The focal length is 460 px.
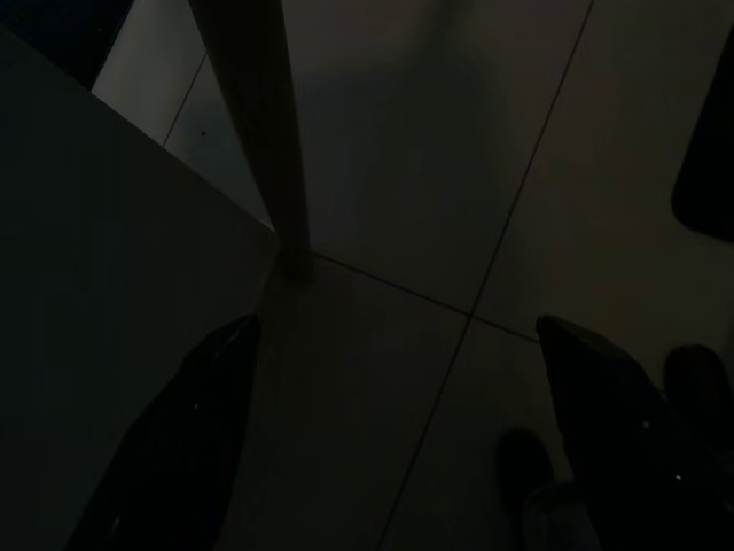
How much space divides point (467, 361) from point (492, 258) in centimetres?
16.3

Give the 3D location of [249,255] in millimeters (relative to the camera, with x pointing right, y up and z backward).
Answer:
(-153, 29, -593)

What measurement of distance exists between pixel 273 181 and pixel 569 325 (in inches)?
14.50

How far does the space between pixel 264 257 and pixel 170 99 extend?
0.424 meters

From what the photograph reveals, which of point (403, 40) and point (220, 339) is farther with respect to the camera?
point (403, 40)

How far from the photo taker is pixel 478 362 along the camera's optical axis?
2.261 feet

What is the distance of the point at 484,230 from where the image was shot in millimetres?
721

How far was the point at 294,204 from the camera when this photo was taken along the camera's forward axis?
487 millimetres

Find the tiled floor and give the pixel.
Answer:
(483, 172)

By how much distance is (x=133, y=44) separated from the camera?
86.3cm

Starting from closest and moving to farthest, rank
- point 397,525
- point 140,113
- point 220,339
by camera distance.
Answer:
point 220,339
point 397,525
point 140,113

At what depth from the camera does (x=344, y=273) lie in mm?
744

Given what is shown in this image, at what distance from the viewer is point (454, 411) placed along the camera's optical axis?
68.2cm

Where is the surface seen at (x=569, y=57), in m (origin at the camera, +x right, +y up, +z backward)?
(0.334, 0.363, -0.746)

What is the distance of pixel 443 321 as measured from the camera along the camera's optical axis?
2.319 feet

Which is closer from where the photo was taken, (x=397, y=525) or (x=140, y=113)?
(x=397, y=525)

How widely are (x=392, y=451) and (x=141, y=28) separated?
0.898 meters

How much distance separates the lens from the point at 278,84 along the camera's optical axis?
318 millimetres
